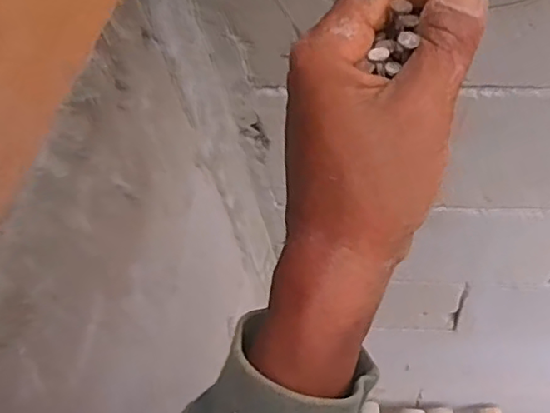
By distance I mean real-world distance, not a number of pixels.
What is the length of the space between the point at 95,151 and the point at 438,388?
1.255 meters

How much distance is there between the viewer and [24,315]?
0.272m

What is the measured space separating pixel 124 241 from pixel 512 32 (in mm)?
329

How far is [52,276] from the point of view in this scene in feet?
0.967

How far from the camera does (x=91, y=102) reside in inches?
12.91

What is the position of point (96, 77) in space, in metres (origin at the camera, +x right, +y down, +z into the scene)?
(-0.096, -0.070, 0.335)

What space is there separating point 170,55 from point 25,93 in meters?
0.297

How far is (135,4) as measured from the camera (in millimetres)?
387

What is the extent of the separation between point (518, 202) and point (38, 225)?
0.535m

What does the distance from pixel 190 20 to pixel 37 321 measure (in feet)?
0.910

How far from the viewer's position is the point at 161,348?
43.3 centimetres

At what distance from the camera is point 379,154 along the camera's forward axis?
0.194m

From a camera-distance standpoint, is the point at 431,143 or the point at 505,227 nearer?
the point at 431,143

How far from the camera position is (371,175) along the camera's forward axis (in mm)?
195

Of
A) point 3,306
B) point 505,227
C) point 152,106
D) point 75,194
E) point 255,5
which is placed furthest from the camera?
point 505,227

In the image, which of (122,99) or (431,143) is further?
(122,99)

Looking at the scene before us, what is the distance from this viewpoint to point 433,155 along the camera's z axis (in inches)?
7.72

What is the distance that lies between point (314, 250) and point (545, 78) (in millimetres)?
380

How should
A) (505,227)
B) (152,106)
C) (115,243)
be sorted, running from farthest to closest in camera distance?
(505,227), (152,106), (115,243)

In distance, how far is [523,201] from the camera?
0.651 meters

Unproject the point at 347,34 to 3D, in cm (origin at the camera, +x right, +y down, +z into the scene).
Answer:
(2.5, -6.0, 20.5)

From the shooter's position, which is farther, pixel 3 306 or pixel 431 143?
pixel 3 306

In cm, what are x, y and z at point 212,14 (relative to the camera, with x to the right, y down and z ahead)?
(-4.9, -15.2, 48.1)
